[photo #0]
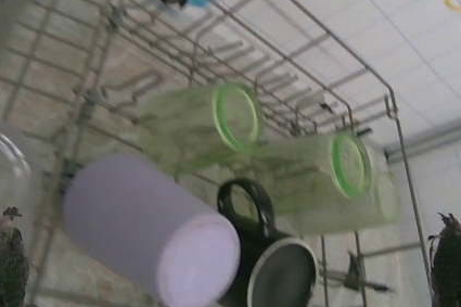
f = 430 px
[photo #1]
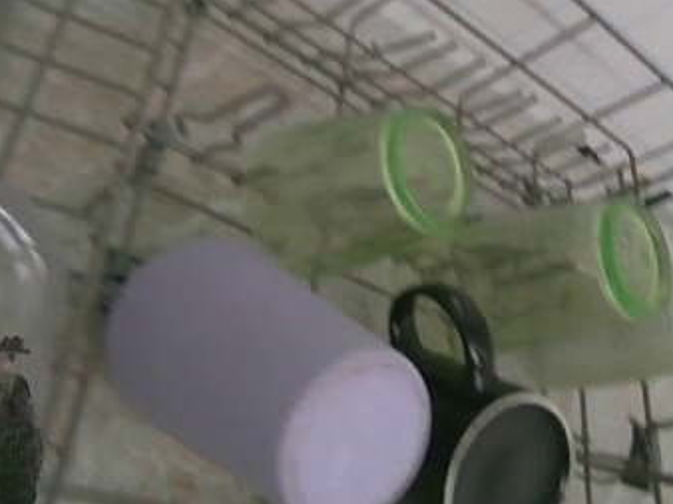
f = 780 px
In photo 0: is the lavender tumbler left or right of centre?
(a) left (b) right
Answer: (a)
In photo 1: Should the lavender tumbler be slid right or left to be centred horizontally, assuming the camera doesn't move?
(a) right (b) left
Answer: (a)
